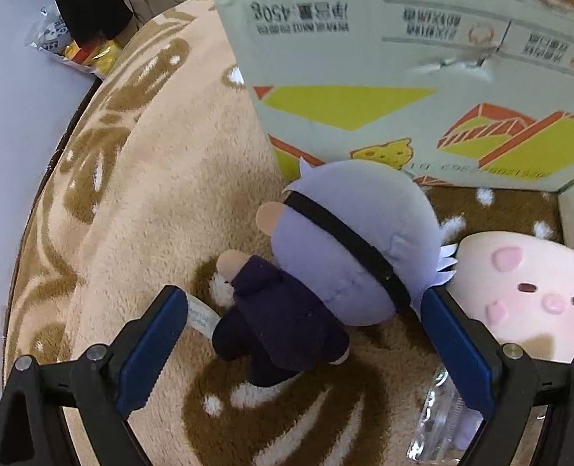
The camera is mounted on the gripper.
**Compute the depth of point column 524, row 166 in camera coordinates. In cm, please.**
10.8 cm

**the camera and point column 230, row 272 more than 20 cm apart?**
No

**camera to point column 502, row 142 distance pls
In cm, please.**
9.7 cm

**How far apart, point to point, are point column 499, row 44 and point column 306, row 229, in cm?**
8.7 cm

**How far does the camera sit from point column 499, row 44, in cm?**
5.5 cm

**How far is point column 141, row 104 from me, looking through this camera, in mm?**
227 mm

